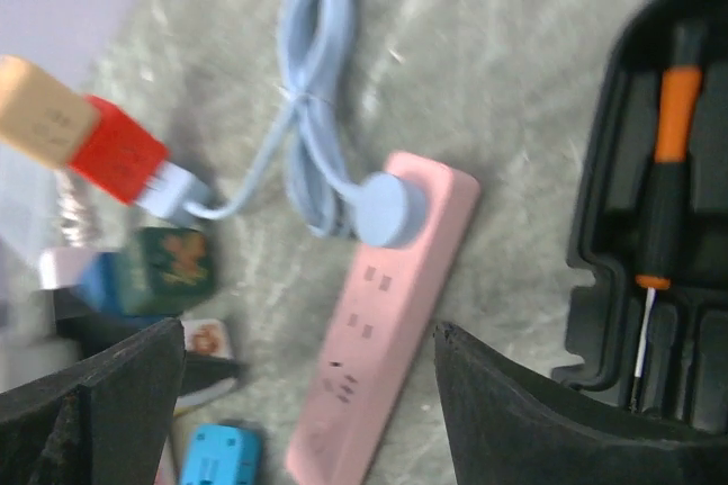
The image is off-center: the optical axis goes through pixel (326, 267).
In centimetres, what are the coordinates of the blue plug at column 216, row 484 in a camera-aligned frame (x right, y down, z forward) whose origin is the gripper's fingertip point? (-7.2, 13.5, 19.5)
